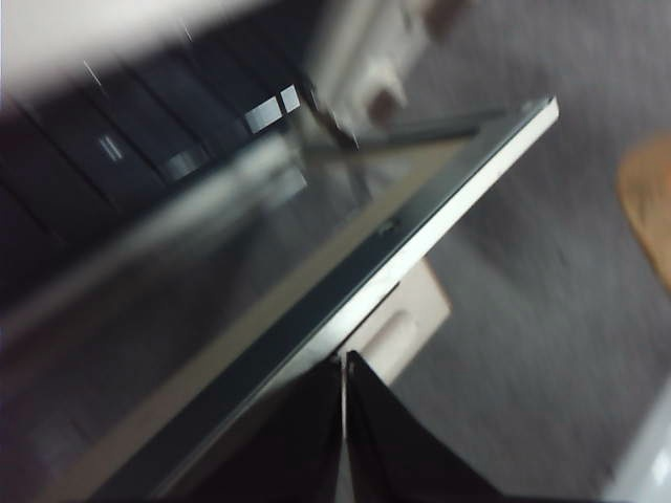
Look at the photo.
How far does the closed point at (345,367) lie from the point of view of this shot (meters)? No need to be exact.
0.11

Distance, the surface at (421,380) to the closed point at (345,367) (meters)? No need to be exact.
0.21

What's the z-distance of the surface at (320,323) from the camera (meters)? No need to be exact.
0.11

Which is the far one, the surface at (107,408) or the surface at (460,417)?
surface at (460,417)

Of the surface at (593,326) and the surface at (583,144), which one is farther from the camera?
surface at (583,144)

Estimate depth: the surface at (421,380). Report lengths in meters. No need to be exact.
0.30

